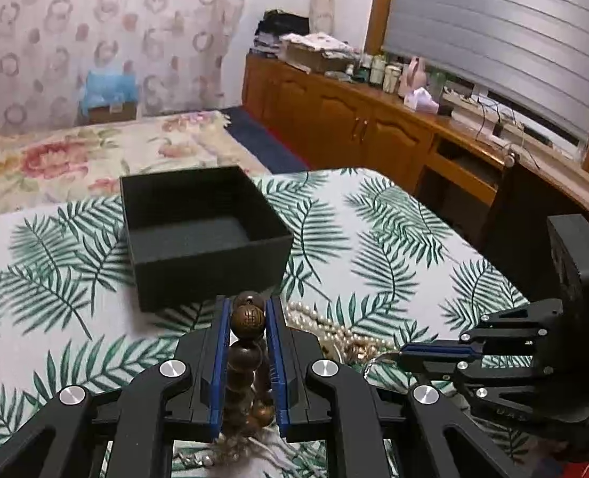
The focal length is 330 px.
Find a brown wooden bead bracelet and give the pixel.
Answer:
(247,359)

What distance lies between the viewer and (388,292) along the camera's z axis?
1.052 feet

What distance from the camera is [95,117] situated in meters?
1.518

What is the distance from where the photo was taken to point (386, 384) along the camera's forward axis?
0.774 feet

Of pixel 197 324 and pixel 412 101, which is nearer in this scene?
pixel 197 324

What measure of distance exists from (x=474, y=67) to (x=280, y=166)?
4.124 feet

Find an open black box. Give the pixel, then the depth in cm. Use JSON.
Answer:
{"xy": [204, 228], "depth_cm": 33.3}

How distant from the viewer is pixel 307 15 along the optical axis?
202.7cm

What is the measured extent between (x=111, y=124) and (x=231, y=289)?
1.259 meters

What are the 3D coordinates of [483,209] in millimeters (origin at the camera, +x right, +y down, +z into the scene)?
(975, -137, 1481)

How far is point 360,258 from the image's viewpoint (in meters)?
0.355

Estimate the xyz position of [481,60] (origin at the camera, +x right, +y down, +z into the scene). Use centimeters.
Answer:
(103.4, -91.6, 135.3)

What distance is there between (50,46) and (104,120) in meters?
0.615

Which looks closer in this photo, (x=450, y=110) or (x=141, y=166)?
(x=141, y=166)

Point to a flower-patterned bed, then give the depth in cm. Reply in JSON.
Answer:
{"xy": [78, 159], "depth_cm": 93.3}

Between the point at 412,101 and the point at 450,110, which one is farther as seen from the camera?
the point at 450,110

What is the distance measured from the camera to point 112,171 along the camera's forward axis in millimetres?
927

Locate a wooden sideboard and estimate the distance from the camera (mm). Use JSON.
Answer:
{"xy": [355, 111], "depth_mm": 1543}

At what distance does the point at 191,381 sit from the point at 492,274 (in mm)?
434

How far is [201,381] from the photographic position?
73 mm

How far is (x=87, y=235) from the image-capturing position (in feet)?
0.937
